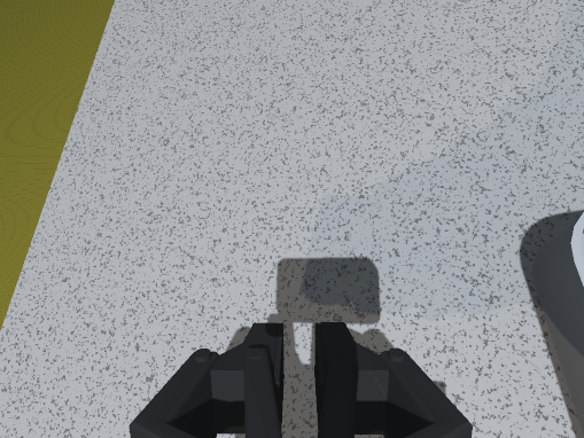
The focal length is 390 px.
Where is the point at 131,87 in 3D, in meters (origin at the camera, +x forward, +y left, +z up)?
(0.243, 0.099, 0.080)

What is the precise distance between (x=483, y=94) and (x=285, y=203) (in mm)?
109

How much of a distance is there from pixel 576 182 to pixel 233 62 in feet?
0.606

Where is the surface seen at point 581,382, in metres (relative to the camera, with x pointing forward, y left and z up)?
(0.132, -0.097, -0.055)

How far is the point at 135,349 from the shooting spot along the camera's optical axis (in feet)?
0.600

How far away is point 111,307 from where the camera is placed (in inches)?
7.60

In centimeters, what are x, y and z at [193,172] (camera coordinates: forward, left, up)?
(21.1, 5.3, 2.5)

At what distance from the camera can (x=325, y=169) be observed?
7.67 inches

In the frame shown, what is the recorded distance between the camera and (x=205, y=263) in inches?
7.51

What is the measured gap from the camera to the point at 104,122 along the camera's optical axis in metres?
0.238

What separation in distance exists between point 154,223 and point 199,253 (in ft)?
0.106

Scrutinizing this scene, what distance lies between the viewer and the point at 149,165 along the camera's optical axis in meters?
0.219

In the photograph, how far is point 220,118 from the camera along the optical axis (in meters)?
0.220

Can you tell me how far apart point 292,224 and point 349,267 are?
0.113 feet

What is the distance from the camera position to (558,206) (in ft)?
0.543

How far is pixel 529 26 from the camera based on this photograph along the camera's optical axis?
0.199m
